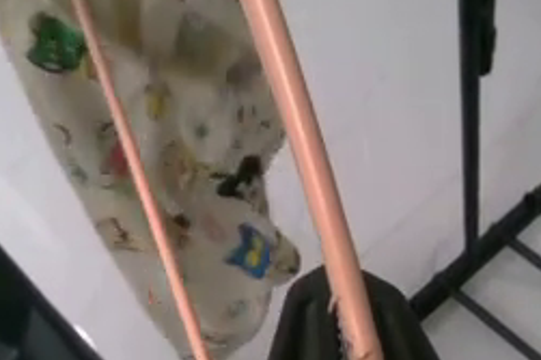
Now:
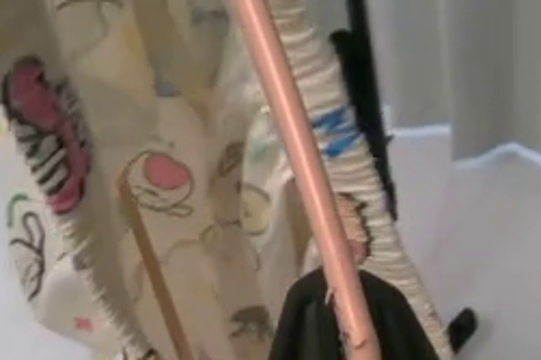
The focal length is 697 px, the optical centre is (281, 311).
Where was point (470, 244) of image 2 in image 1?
out of view
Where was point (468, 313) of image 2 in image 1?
out of view
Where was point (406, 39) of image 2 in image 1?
out of view
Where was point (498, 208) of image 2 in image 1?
out of view
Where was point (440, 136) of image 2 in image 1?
out of view
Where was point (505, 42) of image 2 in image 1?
out of view
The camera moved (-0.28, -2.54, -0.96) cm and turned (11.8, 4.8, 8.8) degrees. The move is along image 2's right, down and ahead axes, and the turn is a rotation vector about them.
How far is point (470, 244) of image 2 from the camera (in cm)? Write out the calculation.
Same point in image 1: out of view, so can't triangulate
Estimated depth ≈ 146.5 cm
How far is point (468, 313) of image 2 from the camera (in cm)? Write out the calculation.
Same point in image 1: out of view, so can't triangulate
Estimated depth ≈ 132.9 cm
